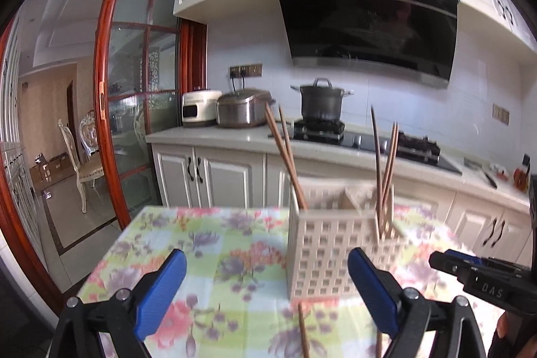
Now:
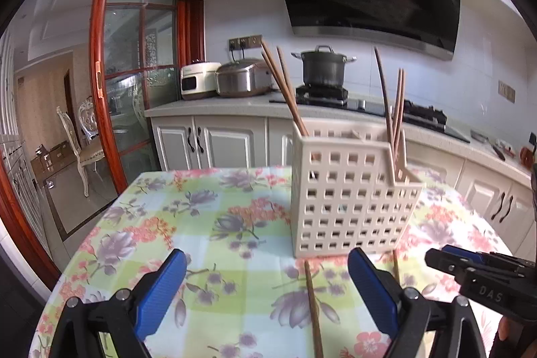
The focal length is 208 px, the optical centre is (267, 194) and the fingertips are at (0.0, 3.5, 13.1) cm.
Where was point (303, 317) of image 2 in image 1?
[295, 351]
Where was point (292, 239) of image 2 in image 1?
[287, 283]
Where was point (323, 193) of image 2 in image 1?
[315, 253]
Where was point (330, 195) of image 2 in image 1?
[321, 254]
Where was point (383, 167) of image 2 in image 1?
[369, 231]
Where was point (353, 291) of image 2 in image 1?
[339, 329]
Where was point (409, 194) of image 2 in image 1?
[392, 248]
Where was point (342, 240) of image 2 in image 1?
[331, 286]
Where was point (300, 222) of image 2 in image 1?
[294, 275]
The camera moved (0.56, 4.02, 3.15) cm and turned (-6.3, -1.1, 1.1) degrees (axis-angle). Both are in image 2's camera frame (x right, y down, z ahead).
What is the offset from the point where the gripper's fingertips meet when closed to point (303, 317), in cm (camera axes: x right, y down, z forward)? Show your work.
In image 1: (295, 351)
Lens distortion: too large to triangulate
Depth by eye ≈ 17.7 cm
Right of the camera ≈ 3.6 cm
Down from the camera ≈ 12.2 cm
Offset = (right, down, depth) − fingertips = (3.6, 12.2, 17.7) − (0.0, 3.5, 13.1) = (3.6, 8.7, 4.6) cm
Would the fingertips close on that exact spot? no
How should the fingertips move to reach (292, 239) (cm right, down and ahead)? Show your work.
In image 1: (287, 283)
Lens distortion: too large to triangulate
Depth by eye ≈ 25.6 cm
Right of the camera = (x − centre x) × depth ÷ focal length = (292 − 267) × 25.6 ÷ 208 = 3.1 cm
Down from the camera = (y − centre y) × depth ÷ focal length = (239 − 194) × 25.6 ÷ 208 = 5.5 cm
Offset = (right, down, depth) − fingertips = (3.1, 5.5, 25.6) − (0.0, 3.5, 13.1) = (3.1, 2.0, 12.5) cm
Would the fingertips close on that exact spot? no
